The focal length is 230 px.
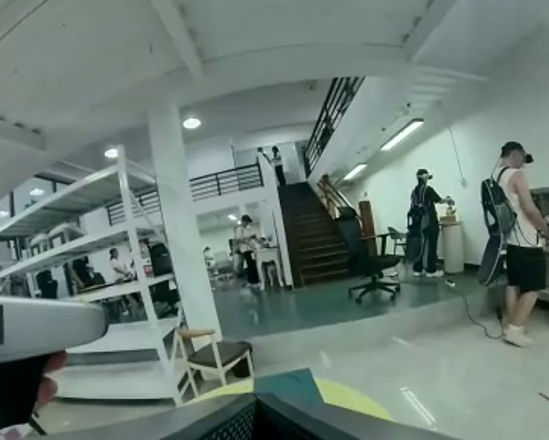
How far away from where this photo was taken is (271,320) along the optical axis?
220.0cm

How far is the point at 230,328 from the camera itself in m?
2.115

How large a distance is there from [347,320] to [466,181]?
2.634 metres

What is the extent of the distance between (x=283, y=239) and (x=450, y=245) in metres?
2.469

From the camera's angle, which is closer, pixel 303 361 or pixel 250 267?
pixel 303 361

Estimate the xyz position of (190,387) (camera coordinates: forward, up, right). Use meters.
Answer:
(1.436, -1.316, -0.683)

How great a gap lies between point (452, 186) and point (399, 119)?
1.370 m

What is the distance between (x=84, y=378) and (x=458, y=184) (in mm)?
5172

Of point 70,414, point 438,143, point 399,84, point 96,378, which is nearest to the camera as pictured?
point 70,414

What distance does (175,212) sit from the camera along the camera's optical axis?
1.796 meters

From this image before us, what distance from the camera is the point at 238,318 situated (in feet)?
7.844

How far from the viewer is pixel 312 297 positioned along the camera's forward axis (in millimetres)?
2790

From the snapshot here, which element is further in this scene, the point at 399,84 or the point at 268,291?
the point at 268,291

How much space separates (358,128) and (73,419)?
4.807m

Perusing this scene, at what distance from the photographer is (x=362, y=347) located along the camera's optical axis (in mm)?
1775

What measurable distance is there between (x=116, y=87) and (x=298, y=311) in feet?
9.432

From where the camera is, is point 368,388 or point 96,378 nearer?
point 368,388

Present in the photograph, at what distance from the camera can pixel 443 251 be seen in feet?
9.369

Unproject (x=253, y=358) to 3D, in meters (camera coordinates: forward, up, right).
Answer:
(1.774, -1.224, -0.187)

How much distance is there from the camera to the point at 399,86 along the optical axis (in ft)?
7.790

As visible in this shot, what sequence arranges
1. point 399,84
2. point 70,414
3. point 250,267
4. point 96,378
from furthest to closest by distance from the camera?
1. point 250,267
2. point 399,84
3. point 96,378
4. point 70,414

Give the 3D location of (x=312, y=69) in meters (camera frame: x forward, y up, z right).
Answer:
(1.964, 1.360, 0.338)

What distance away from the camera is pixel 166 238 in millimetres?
1756
